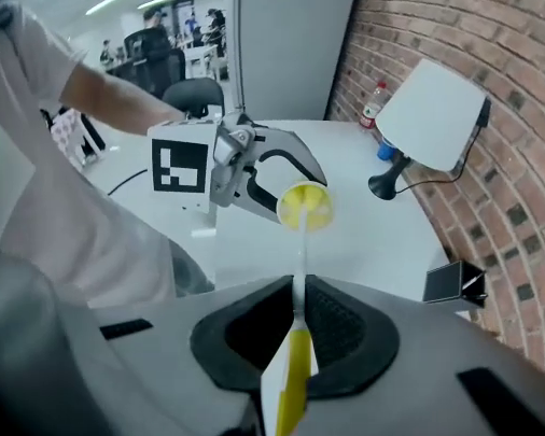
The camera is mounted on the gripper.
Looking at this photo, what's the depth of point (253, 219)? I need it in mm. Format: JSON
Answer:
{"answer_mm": 390}
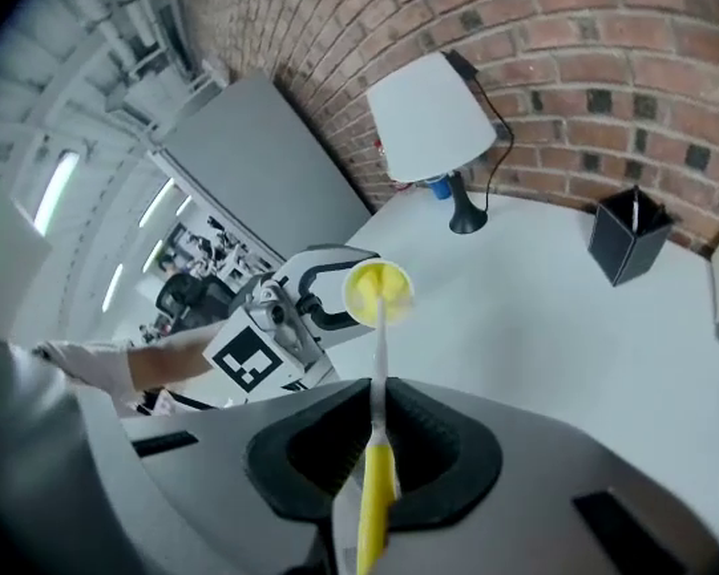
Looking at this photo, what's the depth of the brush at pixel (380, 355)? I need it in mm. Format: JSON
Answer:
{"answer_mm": 121}
